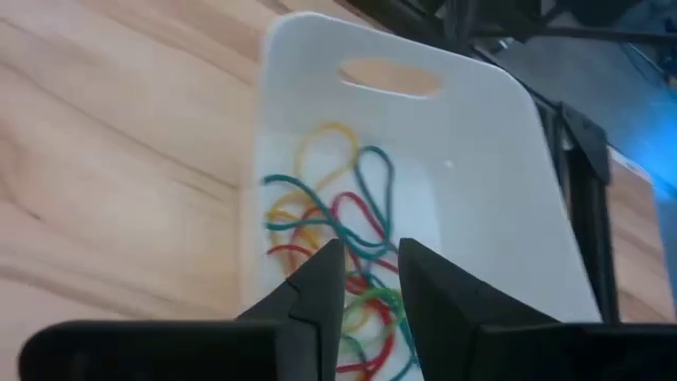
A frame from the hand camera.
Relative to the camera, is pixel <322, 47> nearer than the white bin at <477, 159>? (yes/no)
yes
